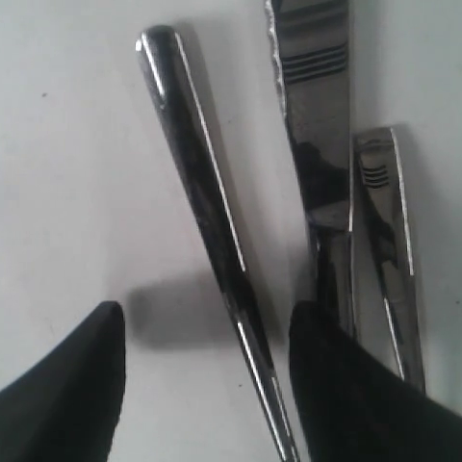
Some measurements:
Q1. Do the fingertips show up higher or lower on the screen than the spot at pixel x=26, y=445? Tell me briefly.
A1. In the picture, the fingertips appear higher than the spot at pixel x=26, y=445.

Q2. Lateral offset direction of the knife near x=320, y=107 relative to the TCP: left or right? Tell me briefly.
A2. Measured against the claw, the knife near x=320, y=107 lies right.

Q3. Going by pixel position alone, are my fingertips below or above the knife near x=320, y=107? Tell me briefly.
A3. In the shot, the fingertips are below the knife near x=320, y=107.

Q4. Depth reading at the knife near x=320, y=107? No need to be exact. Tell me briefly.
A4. The knife near x=320, y=107 lies at roughly 10 centimeters from the camera.

